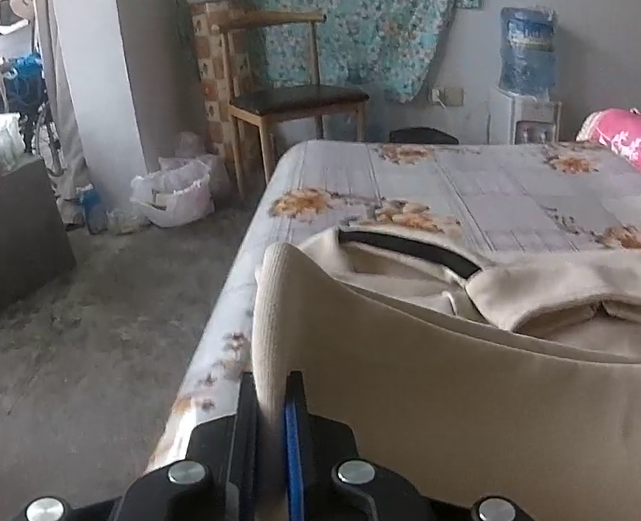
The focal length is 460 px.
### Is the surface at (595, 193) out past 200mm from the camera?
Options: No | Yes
Yes

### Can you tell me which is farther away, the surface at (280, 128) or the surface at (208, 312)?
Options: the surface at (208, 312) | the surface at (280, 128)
the surface at (280, 128)

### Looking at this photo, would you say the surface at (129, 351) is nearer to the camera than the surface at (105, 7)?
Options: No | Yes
Yes

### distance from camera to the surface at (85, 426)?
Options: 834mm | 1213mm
834mm

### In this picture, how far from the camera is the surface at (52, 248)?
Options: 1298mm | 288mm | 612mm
1298mm

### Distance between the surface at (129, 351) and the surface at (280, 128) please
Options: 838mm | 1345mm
1345mm

